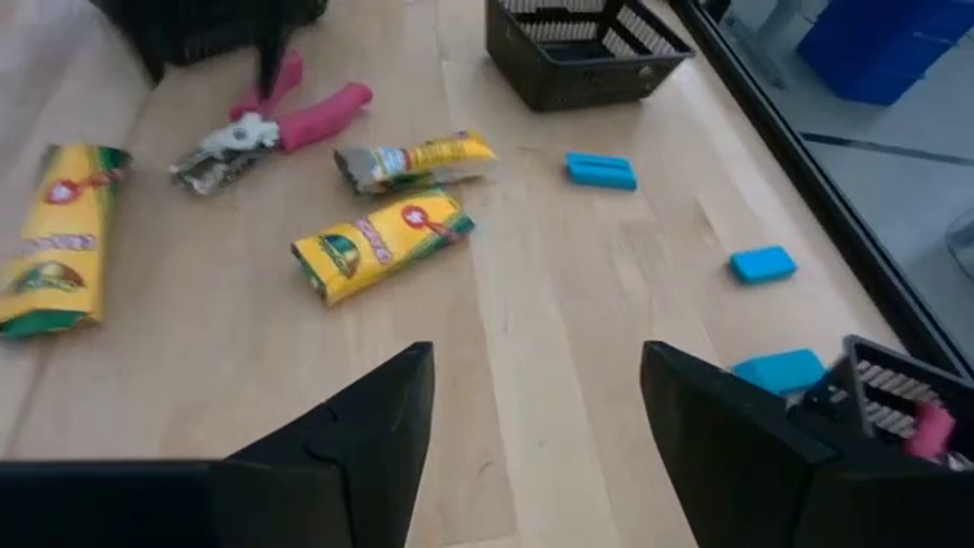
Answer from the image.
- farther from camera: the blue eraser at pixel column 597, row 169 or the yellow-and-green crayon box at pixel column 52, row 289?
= blue eraser
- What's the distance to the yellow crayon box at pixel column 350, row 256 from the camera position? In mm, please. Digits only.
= 243
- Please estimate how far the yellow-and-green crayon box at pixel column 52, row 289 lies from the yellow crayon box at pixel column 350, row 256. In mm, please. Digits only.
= 118
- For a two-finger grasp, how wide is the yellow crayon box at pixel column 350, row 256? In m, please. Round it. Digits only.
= 0.03
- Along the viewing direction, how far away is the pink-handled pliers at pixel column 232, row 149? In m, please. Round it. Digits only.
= 0.27
